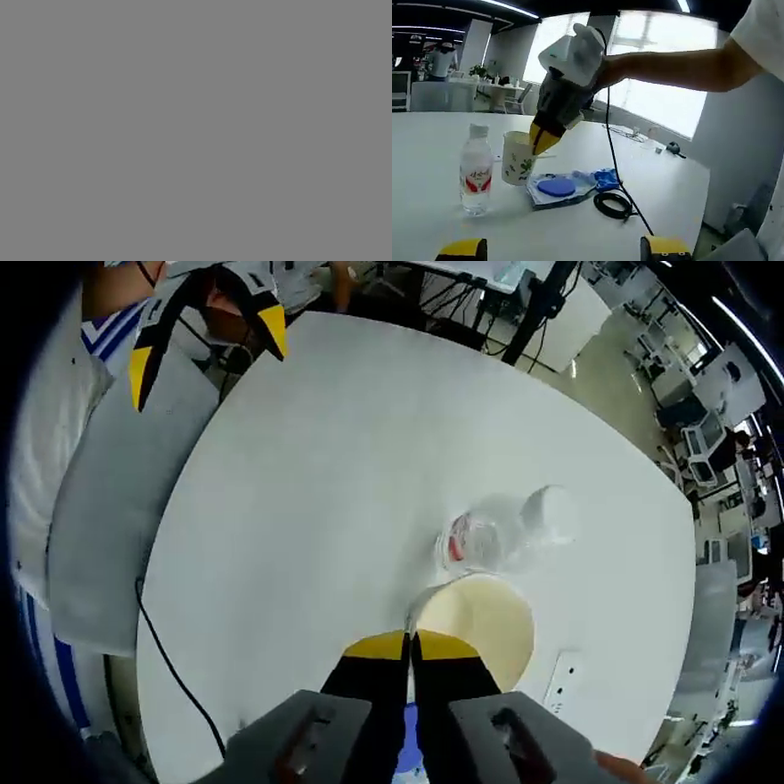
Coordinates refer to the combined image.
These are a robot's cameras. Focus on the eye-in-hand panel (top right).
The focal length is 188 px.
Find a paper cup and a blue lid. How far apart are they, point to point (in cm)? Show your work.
Paper cup: at (515, 158), depth ≈ 29.5 cm
Blue lid: at (556, 186), depth ≈ 48.6 cm
Difference across the image ≈ 9.5 cm
Depth difference = 48.6 - 29.5 = 19.1 cm
Distance = √(difference across the image² + depth difference²) = √(9.5² + 19.1²) = 21.3 cm
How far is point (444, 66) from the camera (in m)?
2.001
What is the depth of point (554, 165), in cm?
63.7
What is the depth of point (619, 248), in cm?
33.9
